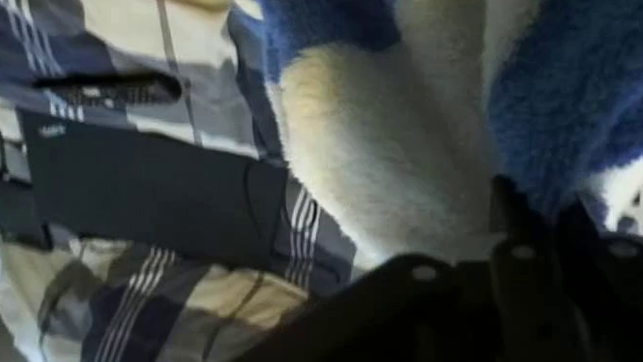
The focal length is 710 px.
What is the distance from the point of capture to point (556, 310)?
0.332 feet

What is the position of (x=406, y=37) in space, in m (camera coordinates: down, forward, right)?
(-0.033, 0.162, 0.020)

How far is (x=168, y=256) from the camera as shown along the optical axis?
1102 millimetres

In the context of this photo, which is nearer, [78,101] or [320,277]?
[78,101]

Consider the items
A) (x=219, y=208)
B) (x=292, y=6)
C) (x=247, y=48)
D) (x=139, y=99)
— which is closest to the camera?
(x=292, y=6)

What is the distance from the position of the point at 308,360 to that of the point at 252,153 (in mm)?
764

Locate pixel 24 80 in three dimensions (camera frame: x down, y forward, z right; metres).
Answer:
(-0.117, 0.857, -0.337)

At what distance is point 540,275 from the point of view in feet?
0.380

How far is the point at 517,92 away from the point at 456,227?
3.5 cm

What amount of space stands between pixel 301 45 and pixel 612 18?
70mm

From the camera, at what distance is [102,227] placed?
1095 millimetres

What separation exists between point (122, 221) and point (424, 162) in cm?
96.1

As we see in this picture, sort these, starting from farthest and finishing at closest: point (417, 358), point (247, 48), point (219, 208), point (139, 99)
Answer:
point (219, 208), point (139, 99), point (247, 48), point (417, 358)

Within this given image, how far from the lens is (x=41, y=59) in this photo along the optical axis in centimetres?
81.7

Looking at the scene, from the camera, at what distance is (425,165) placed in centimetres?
15.5

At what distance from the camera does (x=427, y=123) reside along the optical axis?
158 mm

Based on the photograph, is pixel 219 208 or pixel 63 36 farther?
pixel 219 208

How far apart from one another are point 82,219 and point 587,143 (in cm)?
104.1

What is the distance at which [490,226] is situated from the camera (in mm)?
149

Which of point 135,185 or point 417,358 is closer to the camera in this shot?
point 417,358

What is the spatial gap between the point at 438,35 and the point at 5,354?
5.660 ft

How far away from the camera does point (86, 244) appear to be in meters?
1.143

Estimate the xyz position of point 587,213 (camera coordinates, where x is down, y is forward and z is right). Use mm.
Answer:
(7, 141, 54)
